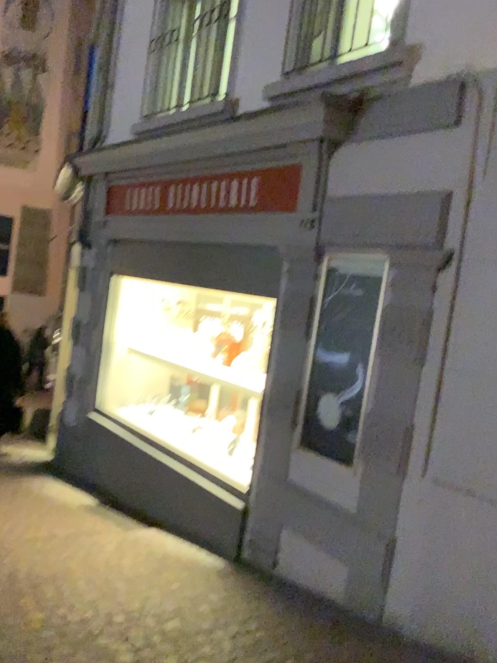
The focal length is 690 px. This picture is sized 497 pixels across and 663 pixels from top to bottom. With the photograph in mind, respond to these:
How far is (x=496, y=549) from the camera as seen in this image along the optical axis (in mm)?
2904

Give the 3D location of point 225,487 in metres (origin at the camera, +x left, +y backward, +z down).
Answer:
(0.16, -4.82, 1.08)

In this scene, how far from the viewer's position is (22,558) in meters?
4.07

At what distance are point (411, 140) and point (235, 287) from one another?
5.47ft

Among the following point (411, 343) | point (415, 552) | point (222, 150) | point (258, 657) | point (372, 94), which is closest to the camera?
point (258, 657)

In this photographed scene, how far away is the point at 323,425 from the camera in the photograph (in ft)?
12.5

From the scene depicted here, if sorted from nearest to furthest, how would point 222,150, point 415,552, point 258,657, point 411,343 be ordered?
point 258,657 < point 415,552 < point 411,343 < point 222,150

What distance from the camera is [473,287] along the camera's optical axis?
121 inches

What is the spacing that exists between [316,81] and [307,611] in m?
2.82

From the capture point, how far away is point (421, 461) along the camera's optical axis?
3.19 meters

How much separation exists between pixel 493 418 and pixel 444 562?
2.22ft

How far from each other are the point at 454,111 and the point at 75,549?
3.32 meters

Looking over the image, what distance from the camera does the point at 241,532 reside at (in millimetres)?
4202

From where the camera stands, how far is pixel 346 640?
312 cm

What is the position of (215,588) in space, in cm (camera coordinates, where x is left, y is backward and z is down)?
(18, -376, 140)

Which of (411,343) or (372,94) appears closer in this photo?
(411,343)

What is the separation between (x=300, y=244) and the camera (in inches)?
162

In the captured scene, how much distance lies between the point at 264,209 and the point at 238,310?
2.23 feet

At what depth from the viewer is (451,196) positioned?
3190mm

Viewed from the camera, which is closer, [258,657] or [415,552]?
[258,657]

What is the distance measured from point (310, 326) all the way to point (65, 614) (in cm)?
195

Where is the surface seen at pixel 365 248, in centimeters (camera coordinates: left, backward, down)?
(-61, -360, -43)
